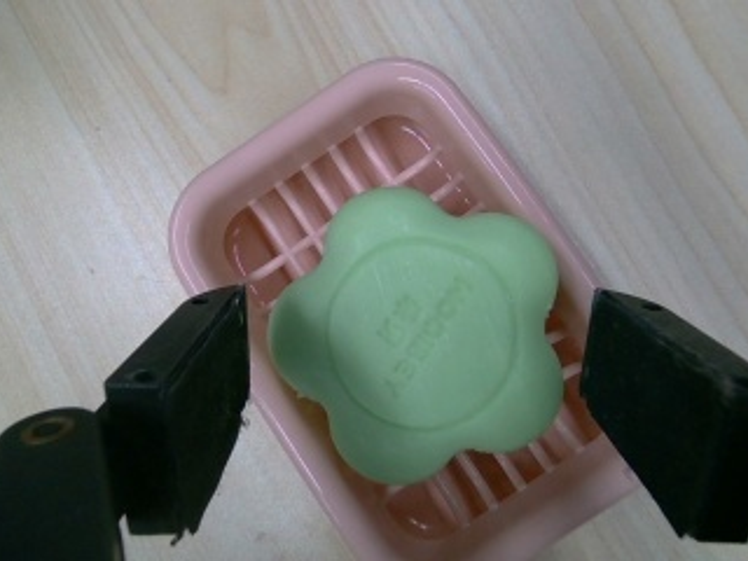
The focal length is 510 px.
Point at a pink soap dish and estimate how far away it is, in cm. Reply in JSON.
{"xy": [389, 129], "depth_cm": 14.4}
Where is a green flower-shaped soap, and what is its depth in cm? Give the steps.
Location: (410, 344)
Edges: (410, 190), (418, 479)
Apparent size = sqrt((418 - 410)**2 + (479 - 190)**2) = 289 px
Real size ~ 6.0 cm
Depth = focal length * real size / apparent size = 510 * 6.0 / 289 = 10.6 cm
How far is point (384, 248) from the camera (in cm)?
10.3
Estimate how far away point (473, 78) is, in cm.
15.5
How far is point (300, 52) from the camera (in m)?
0.161
